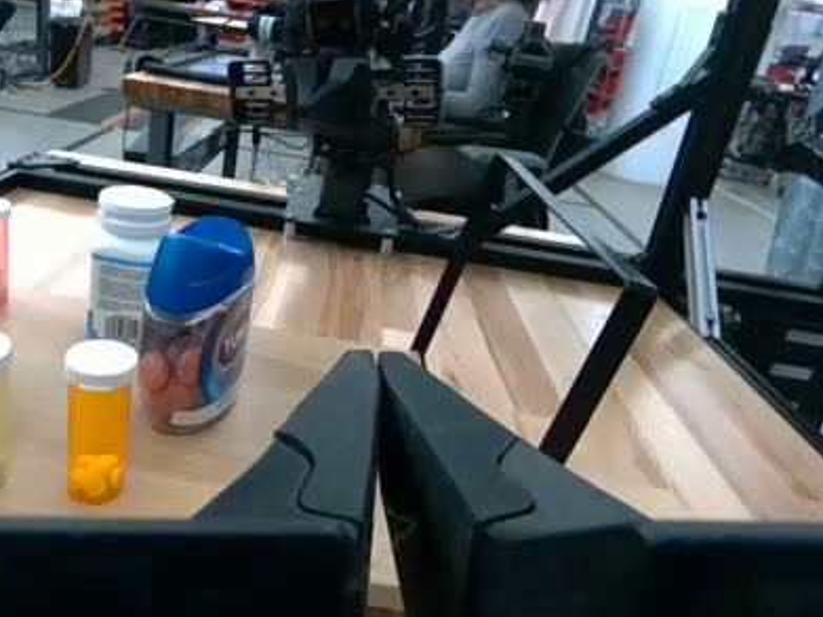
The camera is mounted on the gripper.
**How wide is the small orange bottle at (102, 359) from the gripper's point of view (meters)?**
0.022

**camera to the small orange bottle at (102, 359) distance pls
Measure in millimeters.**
256

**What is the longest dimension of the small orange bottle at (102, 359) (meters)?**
0.064

